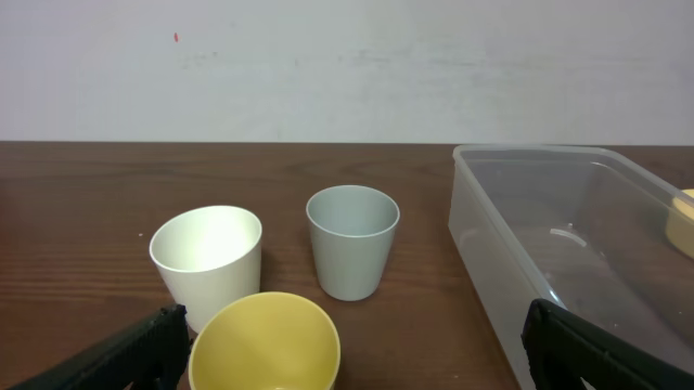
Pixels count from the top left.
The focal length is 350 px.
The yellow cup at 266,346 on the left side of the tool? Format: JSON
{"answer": true}
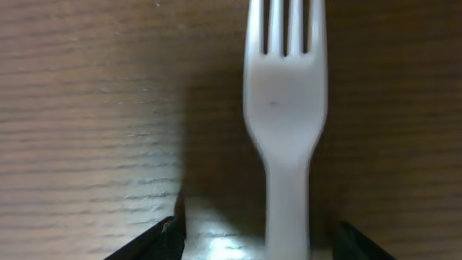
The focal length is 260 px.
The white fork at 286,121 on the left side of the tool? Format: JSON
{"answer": false}
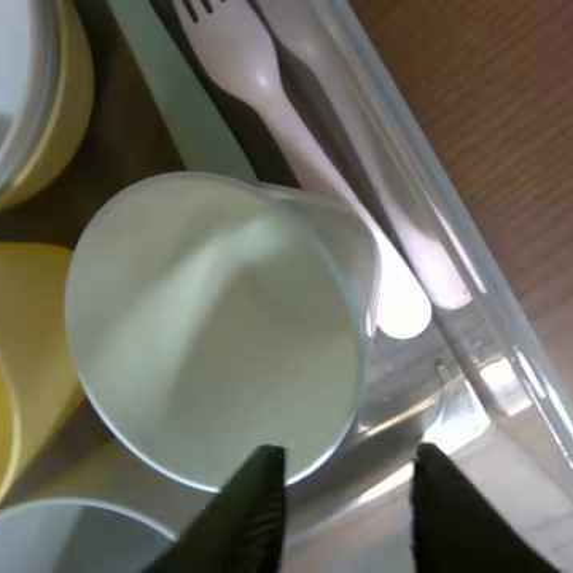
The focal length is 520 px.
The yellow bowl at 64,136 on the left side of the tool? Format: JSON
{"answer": true}
